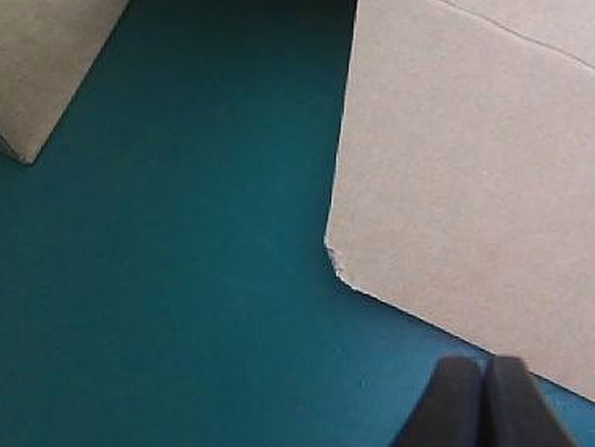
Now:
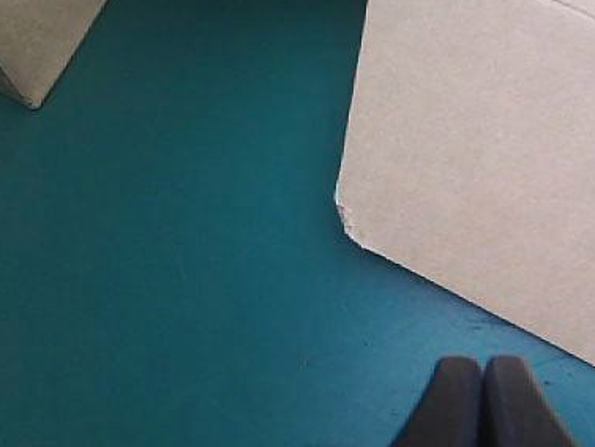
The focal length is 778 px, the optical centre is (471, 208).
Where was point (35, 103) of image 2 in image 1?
[28, 159]
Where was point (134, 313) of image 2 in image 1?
[130, 363]
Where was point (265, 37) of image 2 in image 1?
[253, 86]
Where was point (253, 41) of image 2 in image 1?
[241, 91]
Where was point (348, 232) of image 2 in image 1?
[338, 275]
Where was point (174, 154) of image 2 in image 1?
[166, 203]
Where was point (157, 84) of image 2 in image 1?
[147, 136]
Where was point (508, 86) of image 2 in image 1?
[491, 125]
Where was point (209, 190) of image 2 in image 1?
[201, 238]
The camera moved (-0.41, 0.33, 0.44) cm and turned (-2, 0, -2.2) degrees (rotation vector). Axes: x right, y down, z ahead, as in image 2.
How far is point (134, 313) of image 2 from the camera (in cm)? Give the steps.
In image 1: (130, 363)
Lens distortion: small
Without the rotation = (130, 363) rotated by (2, 0, 2.2) degrees = (127, 322)
Shift in y = 322 - 313 = 9 px, too small to triangulate
Depth ~ 26.2 cm
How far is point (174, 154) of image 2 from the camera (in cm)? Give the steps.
In image 1: (166, 203)
Lens distortion: small
Without the rotation = (166, 203) rotated by (2, 0, 2.2) degrees = (167, 164)
Shift in y = 164 - 154 = 10 px
Pixels from centre = 164 - 208 = -44 px
Depth = (focal length * move down - pixels from centre * move ahead) / shift = (778 * 0.33 - (-44) * 0.44) / 10 = (256.74 - (-19.36)) / 10 = 276.1 / 10 = 27.6 cm
